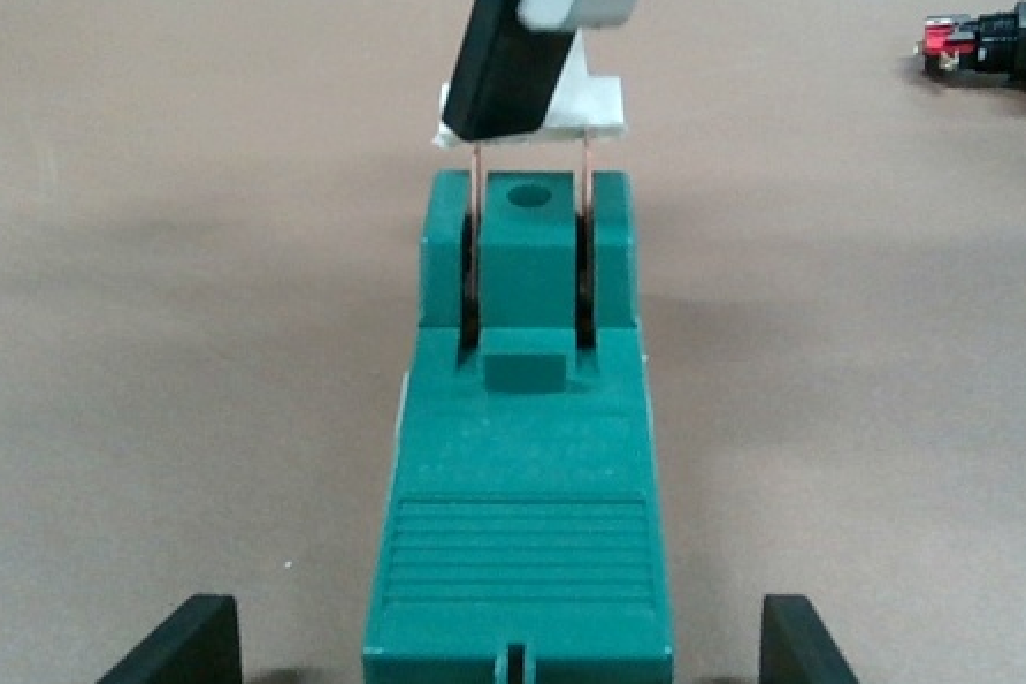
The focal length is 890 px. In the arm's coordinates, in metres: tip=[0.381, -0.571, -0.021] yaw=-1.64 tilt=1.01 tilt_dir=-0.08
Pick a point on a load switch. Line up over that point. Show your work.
Load switch: pixel (516, 507)
Spot straight below the gripper: (496, 646)
Error right in the picture ≈ 0.004 m
Error up in the picture ≈ -0.003 m
Picture right, in the arm's axes = (cos(yaw), sin(yaw)) = (cos(-1.64), sin(-1.64)) = (-0.069, -0.998)
Picture up, in the arm's axes = (-sin(yaw), cos(yaw)) = (0.998, -0.069)
Move = error right · picture right + error up · picture up = 0.004 · (-0.069, -0.998) + (-0.003) · (0.998, -0.069) = (-0.003, -0.004) m
Target = tip + move = (0.381, -0.571) + (-0.003, -0.004) = (0.378, -0.575) m
Length of the move = √((-0.003)² + (-0.004)²) = 0.005 m
Already lined up (within 0.02 m)? 0.005 < 0.02, so yes
